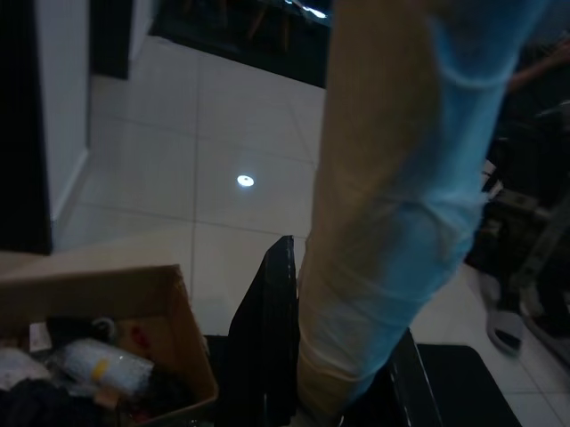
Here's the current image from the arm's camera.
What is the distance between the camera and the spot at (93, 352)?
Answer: The depth is 65.2 centimetres.
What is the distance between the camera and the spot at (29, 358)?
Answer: The depth is 63.1 centimetres.
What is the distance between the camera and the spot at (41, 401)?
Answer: The depth is 54.5 centimetres.
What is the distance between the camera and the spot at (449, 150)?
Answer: The depth is 6.1 centimetres.
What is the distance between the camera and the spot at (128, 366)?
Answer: The depth is 65.5 centimetres.
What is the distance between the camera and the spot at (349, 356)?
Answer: The depth is 6.3 centimetres.
